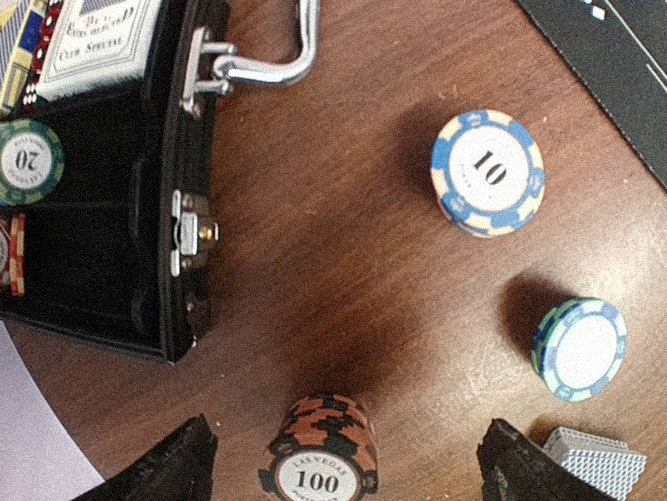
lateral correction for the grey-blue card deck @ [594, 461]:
right
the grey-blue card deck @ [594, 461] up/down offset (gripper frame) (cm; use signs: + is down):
4.3
